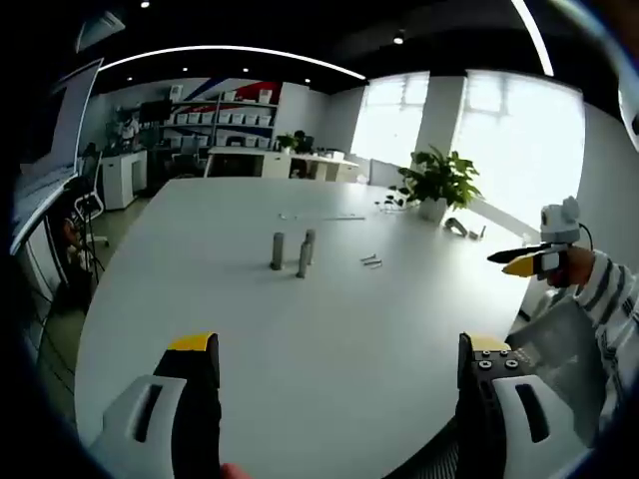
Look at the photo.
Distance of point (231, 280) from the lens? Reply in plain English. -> It's about 12.1in away.
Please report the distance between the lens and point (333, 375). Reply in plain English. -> The camera is 8.1in from point (333, 375).
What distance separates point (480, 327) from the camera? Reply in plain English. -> I'd estimate 12.2in.
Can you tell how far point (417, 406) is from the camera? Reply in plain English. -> Around 6.9in.
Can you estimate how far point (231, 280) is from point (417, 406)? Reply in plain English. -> Somewhere around 12.5in.
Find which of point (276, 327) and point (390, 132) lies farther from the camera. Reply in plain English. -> Point (390, 132) lies farther out.
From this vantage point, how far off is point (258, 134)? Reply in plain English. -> Its depth is about 167.2in.
